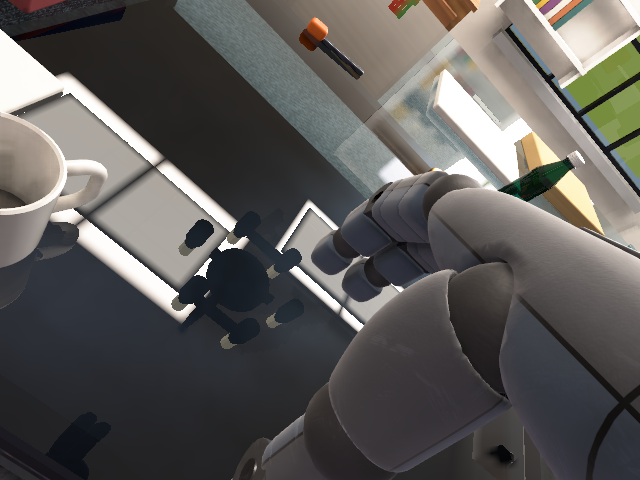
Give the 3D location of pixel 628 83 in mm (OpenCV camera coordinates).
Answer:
(2478, -1257, 3293)

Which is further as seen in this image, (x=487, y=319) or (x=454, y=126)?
(x=454, y=126)

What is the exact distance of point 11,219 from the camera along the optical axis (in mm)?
241

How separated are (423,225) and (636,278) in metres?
0.068

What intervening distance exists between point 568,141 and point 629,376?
4.321 metres

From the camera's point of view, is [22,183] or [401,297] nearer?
[401,297]

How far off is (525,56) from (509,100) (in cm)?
36.3

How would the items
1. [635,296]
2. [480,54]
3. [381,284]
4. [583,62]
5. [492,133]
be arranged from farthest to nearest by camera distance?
[480,54] > [583,62] > [492,133] > [381,284] > [635,296]

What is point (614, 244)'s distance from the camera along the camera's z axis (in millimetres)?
74

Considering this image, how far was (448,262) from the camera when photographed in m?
0.091

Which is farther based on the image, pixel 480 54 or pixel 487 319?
pixel 480 54

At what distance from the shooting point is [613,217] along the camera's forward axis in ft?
12.908

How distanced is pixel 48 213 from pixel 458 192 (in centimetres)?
27.1

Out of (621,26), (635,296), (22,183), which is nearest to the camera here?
(635,296)

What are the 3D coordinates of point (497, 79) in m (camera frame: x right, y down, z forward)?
(1.540, -1.392, 3.557)

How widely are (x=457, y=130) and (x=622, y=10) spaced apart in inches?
112.22

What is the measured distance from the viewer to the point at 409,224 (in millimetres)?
128

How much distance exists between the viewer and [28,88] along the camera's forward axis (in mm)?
363

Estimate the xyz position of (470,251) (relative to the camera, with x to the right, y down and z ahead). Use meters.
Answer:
(0.030, 0.002, 0.082)

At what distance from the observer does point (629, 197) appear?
364.1 centimetres

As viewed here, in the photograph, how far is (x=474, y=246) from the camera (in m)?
0.081

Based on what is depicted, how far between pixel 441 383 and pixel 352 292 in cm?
11.4

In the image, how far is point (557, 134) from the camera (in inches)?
144.09
